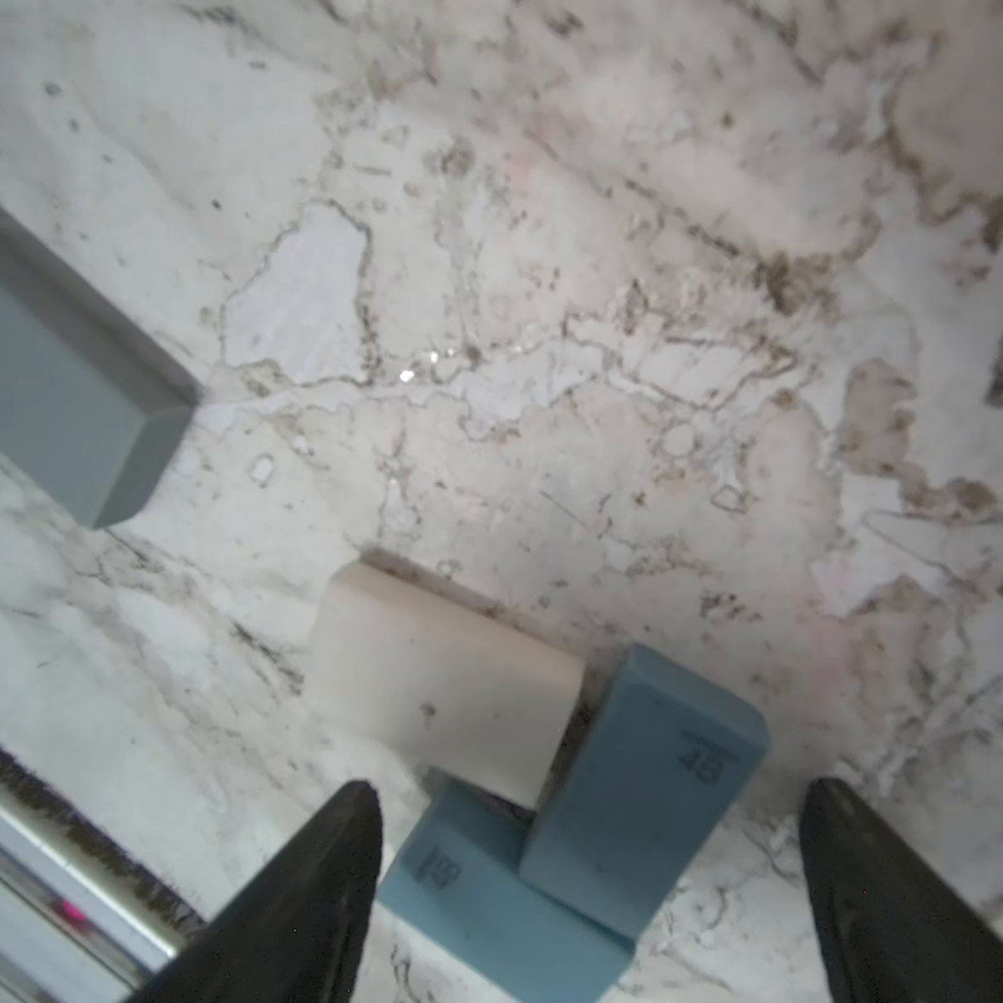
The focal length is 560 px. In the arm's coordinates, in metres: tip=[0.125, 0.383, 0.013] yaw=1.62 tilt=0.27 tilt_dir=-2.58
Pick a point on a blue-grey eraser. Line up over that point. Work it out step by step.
Blue-grey eraser: at (674, 746)
Spot straight below the gripper: (579, 816)
Offset right in the image ≈ 0.015 m
Offset up in the image ≈ 0.015 m
Image right, in the arm's axes = (cos(yaw), sin(yaw)) = (cos(1.62), sin(1.62)) = (-0.049, 0.999)
Image up, in the arm's axes = (-sin(yaw), cos(yaw)) = (-0.999, -0.049)
Move = offset right × image right + offset up × image up = 0.015 × (-0.049, 0.999) + 0.015 × (-0.999, -0.049) = (-0.016, 0.014) m
Goal = tip + move = (0.125, 0.383) + (-0.016, 0.014) = (0.109, 0.397) m
Length of the move = √((-0.016)² + 0.014²) = 0.021 m
Lined up before moving (within 0.02 m)? 0.021 ≥ 0.02, so no
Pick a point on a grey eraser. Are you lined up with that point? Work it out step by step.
Grey eraser: at (6, 336)
Spot straight below the gripper: (579, 816)
Offset right in the image ≈ -0.092 m
Offset up in the image ≈ 0.074 m
Image right, in the arm's axes = (cos(yaw), sin(yaw)) = (cos(1.62), sin(1.62)) = (-0.049, 0.999)
Image up, in the arm's axes = (-sin(yaw), cos(yaw)) = (-0.999, -0.049)
Move = offset right × image right + offset up × image up = -0.092 × (-0.049, 0.999) + 0.074 × (-0.999, -0.049) = (-0.069, -0.096) m
Goal = tip + move = (0.125, 0.383) + (-0.069, -0.096) = (0.056, 0.287) m
Length of the move = √((-0.069)² + (-0.096)²) = 0.118 m
Lined up (within 0.02 m)? 0.118 ≥ 0.02, so no
